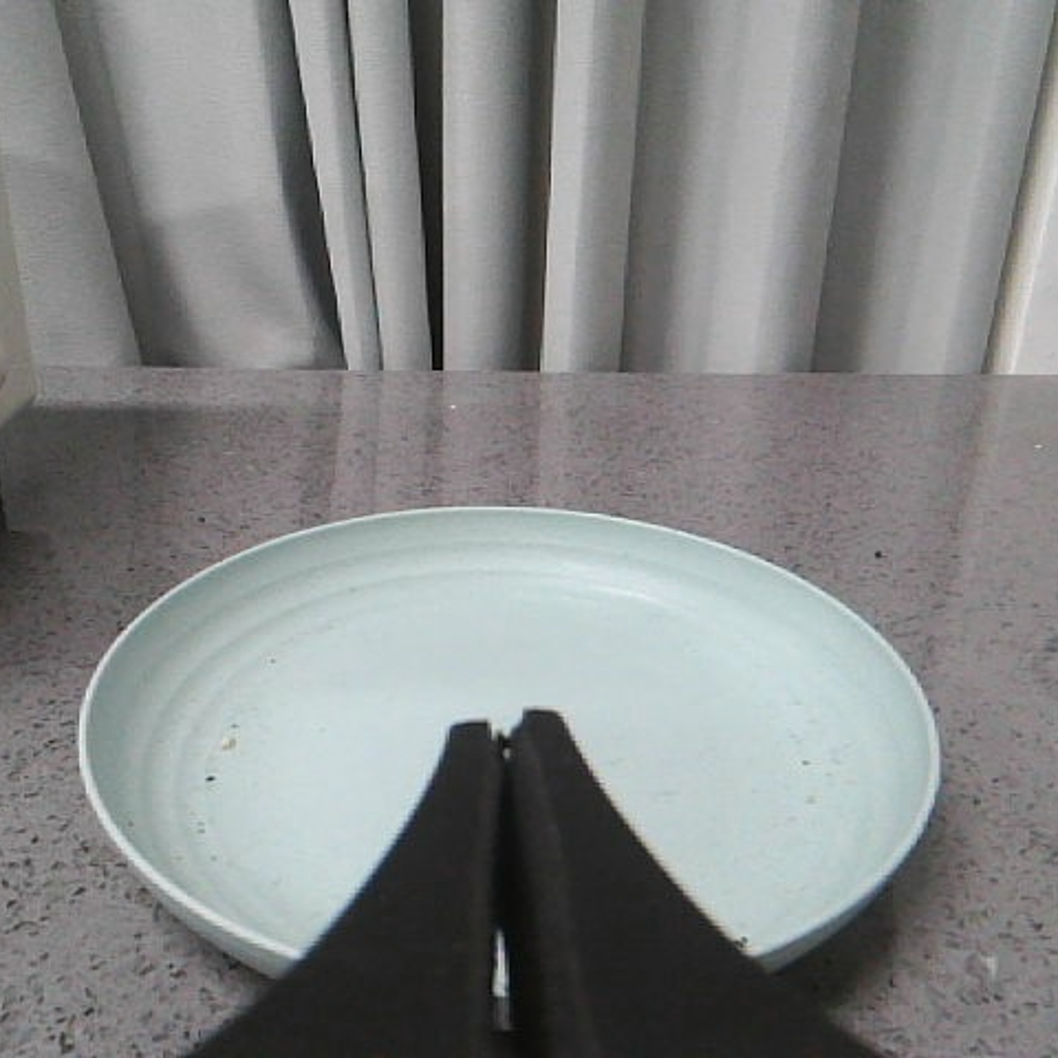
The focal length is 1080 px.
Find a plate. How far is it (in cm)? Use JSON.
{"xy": [267, 717], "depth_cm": 28.8}
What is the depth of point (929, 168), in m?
0.59
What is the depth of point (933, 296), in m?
0.62
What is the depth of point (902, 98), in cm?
58.3
